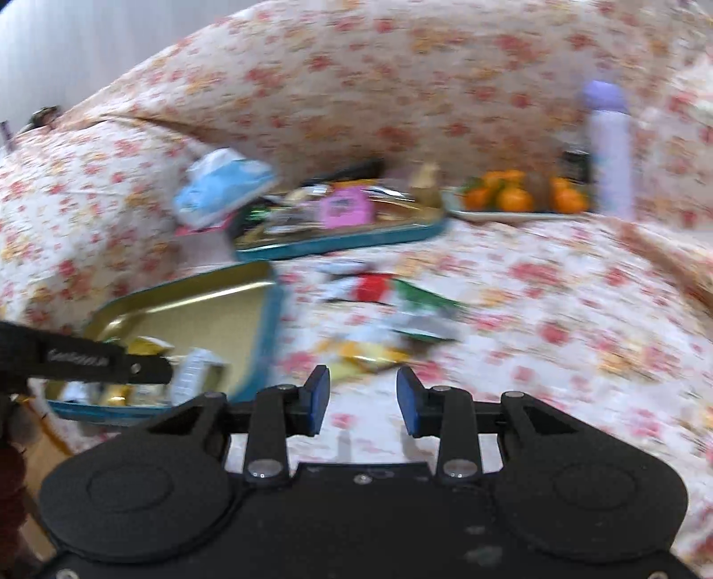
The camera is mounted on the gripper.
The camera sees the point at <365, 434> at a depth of 20.6cm.
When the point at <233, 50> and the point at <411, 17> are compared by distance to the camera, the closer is the point at <411, 17>.
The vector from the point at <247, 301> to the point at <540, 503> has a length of 36.6cm.
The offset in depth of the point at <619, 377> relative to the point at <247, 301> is -18.5cm.
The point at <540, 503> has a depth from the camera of 4.2cm.
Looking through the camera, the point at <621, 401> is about 16.8cm away.
